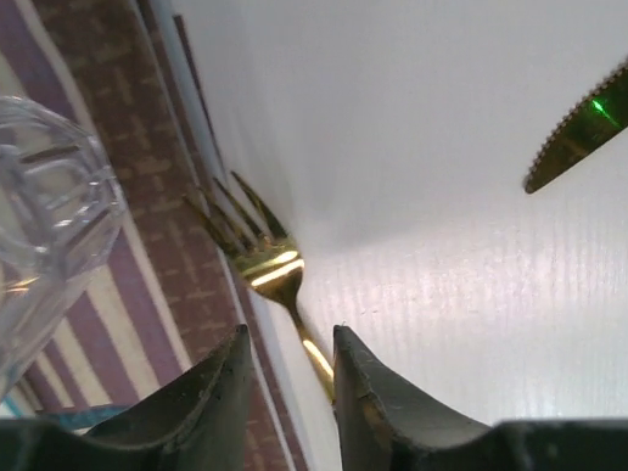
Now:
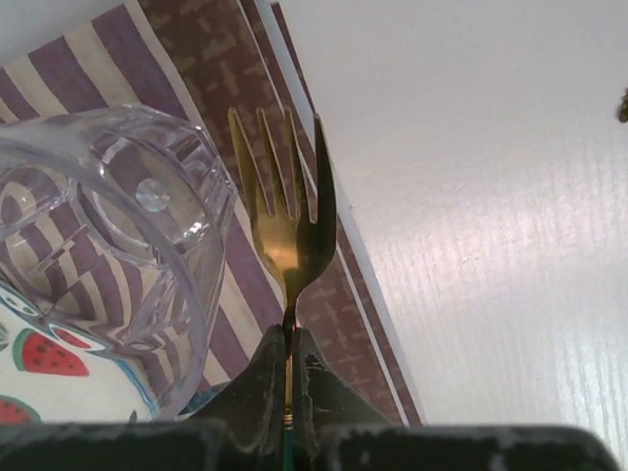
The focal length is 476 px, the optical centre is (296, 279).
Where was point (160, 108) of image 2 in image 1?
[48, 106]
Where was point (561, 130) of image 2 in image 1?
[467, 192]
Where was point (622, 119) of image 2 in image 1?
[528, 191]
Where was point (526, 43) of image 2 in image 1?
[435, 96]
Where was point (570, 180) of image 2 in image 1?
[473, 244]
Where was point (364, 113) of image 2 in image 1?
[265, 144]
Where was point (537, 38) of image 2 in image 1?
[446, 93]
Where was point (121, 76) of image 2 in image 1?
[6, 65]
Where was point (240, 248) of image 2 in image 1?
[127, 266]
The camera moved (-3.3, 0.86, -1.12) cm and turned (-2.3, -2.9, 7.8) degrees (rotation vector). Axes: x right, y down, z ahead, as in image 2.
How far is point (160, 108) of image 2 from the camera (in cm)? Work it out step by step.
Match in image 1: (48, 106)
Lens distortion: small
Without the rotation = (48, 106) rotated by (2.3, 2.9, -7.8) degrees = (53, 122)
Disparity in x = 53 − 160 = -107 px
Pixels from centre = 53 − 296 = -243 px
Depth = (focal length × move right − pixels from centre × move ahead) ÷ disparity = (476 × (-3.3) − (-243) × (-1.12)) ÷ (-107) = (-1570.8 − 272.16) ÷ (-107) = -1842.96 ÷ (-107) = 17.2 cm
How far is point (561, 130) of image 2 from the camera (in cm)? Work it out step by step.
Match in image 1: (467, 192)
Lens distortion: small
Without the rotation = (467, 192) rotated by (2.3, 2.9, -7.8) degrees = (481, 145)
Disparity in x = 481 − 561 = -80 px
Pixels from centre = 481 − 296 = 185 px
Depth = (focal length × move right − pixels from centre × move ahead) ÷ disparity = (476 × (-3.3) − 185 × (-1.12)) ÷ (-80) = (-1570.8 − (-207.2)) ÷ (-80) = -1363.6 ÷ (-80) = 17.0 cm
